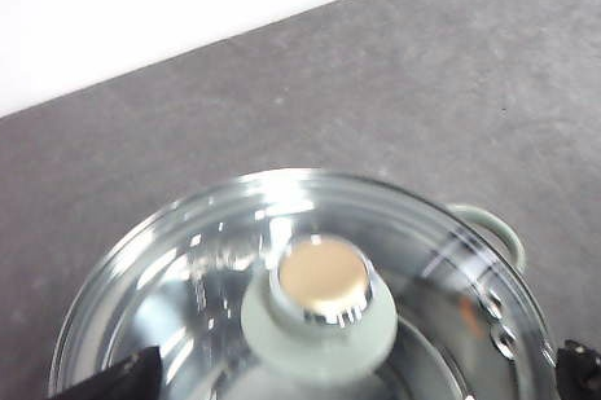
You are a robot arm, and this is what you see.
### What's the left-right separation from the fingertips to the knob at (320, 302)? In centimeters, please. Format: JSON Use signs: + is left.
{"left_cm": 1.7}

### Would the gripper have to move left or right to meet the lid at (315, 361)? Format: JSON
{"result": "left"}

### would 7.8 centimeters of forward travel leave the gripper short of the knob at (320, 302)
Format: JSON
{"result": true}

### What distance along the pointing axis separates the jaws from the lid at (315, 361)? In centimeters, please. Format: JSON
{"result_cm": 10.5}

